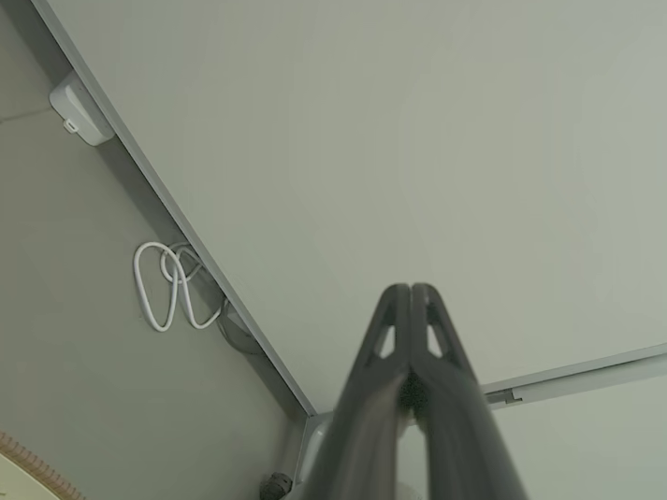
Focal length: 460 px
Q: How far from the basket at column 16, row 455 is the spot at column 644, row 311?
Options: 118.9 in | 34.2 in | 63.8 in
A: 34.2 in
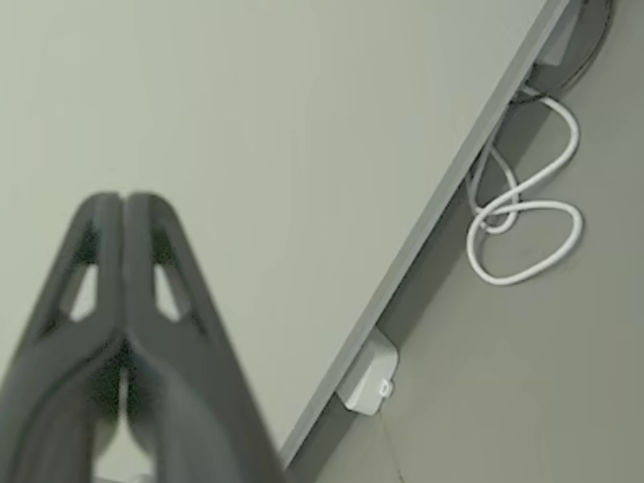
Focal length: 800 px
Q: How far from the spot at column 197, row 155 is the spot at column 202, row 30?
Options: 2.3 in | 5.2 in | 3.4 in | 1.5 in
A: 5.2 in
